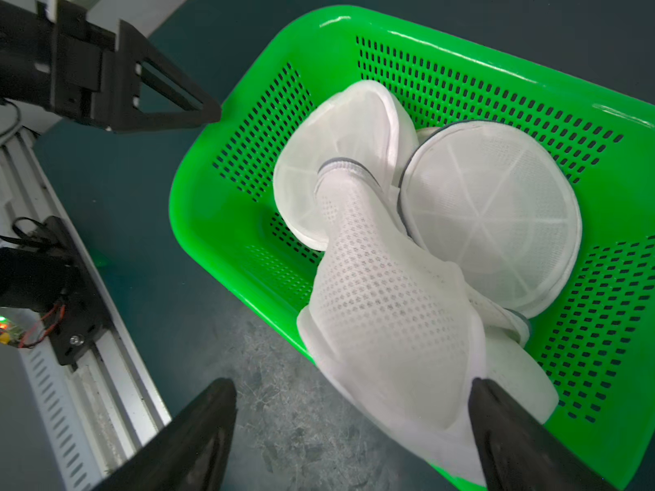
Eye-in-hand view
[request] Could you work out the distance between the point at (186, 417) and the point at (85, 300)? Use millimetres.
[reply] 401
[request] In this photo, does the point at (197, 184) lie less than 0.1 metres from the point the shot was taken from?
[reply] No
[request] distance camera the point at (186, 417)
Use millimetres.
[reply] 78
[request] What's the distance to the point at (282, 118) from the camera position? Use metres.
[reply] 0.299
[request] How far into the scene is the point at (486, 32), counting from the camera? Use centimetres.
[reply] 33.9
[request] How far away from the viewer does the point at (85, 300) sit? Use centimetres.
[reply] 37.6
